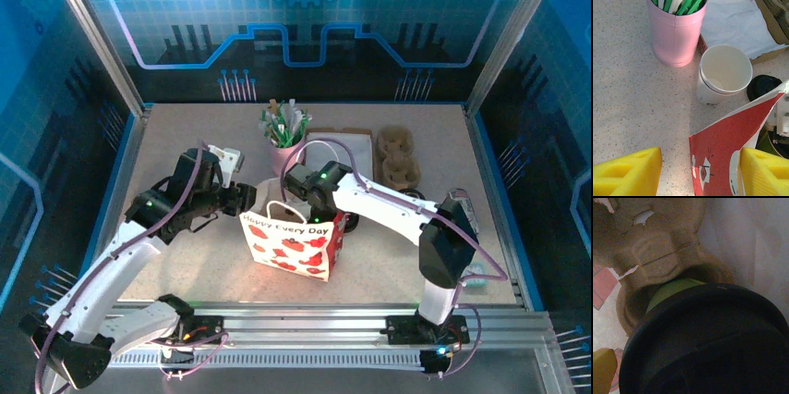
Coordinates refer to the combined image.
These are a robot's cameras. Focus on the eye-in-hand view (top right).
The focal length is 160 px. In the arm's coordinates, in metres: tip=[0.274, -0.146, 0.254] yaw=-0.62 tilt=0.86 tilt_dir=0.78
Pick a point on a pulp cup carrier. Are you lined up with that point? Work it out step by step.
Pulp cup carrier: pixel (788, 20)
Where the gripper would land if lowered straight down: (677, 158)
Offset right in the image ~ 0.258 m
Offset up in the image ~ 0.330 m
Image right, in the arm's axes = (cos(yaw), sin(yaw)) = (cos(-0.62), sin(-0.62)) = (0.814, -0.581)
Image up, in the arm's axes = (-sin(yaw), cos(yaw)) = (0.581, 0.814)
Move = offset right * image right + offset up * image up = 0.258 * (0.814, -0.581) + 0.330 * (0.581, 0.814) = (0.402, 0.119) m
New position = tip + move = (0.274, -0.146) + (0.402, 0.119) = (0.676, -0.027) m
Distance to move = sqrt(0.402**2 + 0.119**2) = 0.419 m
Lined up (within 0.02 m)? 0.419 >= 0.02, so no
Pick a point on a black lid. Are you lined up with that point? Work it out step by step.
Black lid: pixel (763, 85)
Where the gripper would land if lowered straight down: (677, 158)
Offset right in the image ~ 0.192 m
Offset up in the image ~ 0.162 m
Image right, in the arm's axes = (cos(yaw), sin(yaw)) = (cos(-0.62), sin(-0.62)) = (0.814, -0.581)
Image up, in the arm's axes = (-sin(yaw), cos(yaw)) = (0.581, 0.814)
Move = offset right * image right + offset up * image up = 0.192 * (0.814, -0.581) + 0.162 * (0.581, 0.814) = (0.250, 0.020) m
New position = tip + move = (0.274, -0.146) + (0.250, 0.020) = (0.524, -0.126) m
Distance to move = sqrt(0.250**2 + 0.020**2) = 0.251 m
Lined up (within 0.02 m)? 0.251 >= 0.02, so no
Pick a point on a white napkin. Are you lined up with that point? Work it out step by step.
White napkin: pixel (735, 22)
Where the gripper would land if lowered straight down: (677, 158)
Offset right in the image ~ 0.132 m
Offset up in the image ~ 0.340 m
Image right, in the arm's axes = (cos(yaw), sin(yaw)) = (cos(-0.62), sin(-0.62)) = (0.814, -0.581)
Image up, in the arm's axes = (-sin(yaw), cos(yaw)) = (0.581, 0.814)
Move = offset right * image right + offset up * image up = 0.132 * (0.814, -0.581) + 0.340 * (0.581, 0.814) = (0.305, 0.200) m
New position = tip + move = (0.274, -0.146) + (0.305, 0.200) = (0.579, 0.054) m
Distance to move = sqrt(0.305**2 + 0.200**2) = 0.365 m
Lined up (within 0.02 m)? 0.365 >= 0.02, so no
